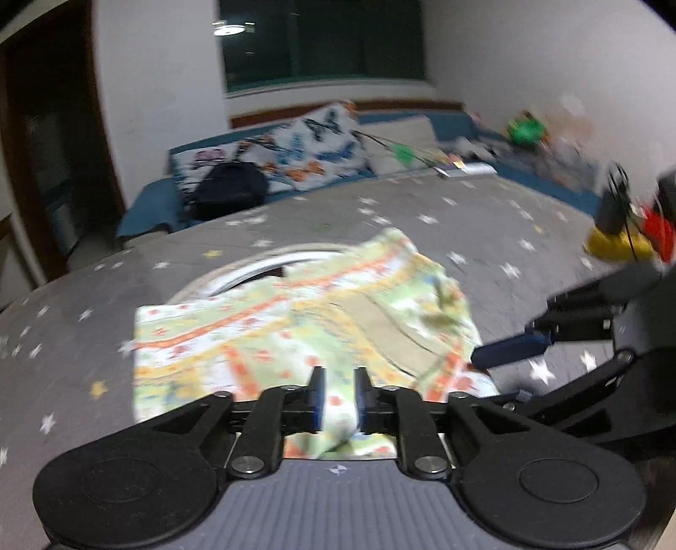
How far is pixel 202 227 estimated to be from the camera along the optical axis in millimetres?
500

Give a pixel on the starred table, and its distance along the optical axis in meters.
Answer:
[485, 220], 0.445 meters

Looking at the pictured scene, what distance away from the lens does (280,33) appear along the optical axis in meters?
1.906

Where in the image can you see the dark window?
(320, 40)

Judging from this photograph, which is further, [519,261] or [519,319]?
[519,261]

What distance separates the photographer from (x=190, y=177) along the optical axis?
1481 millimetres

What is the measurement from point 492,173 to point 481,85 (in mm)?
2259

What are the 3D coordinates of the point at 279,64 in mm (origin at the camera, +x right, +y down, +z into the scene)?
(-512, -1965, 2073)

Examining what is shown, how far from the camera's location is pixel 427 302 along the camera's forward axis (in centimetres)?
29.3

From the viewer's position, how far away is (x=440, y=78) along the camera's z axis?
2445 millimetres

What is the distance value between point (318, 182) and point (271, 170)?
286 mm

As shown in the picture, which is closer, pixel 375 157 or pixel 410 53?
pixel 375 157

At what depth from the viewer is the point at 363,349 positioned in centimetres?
23.8

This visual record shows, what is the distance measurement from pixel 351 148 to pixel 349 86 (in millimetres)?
990

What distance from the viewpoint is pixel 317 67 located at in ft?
7.268

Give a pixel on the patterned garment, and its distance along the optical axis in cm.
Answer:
(295,338), 23.0 cm

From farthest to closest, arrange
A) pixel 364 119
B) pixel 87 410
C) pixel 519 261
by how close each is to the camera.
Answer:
pixel 364 119
pixel 519 261
pixel 87 410

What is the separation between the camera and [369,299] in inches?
11.97

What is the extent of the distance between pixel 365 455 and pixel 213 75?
2.051 m

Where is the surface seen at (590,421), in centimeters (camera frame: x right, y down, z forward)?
(9.4, 4.6, 8.5)
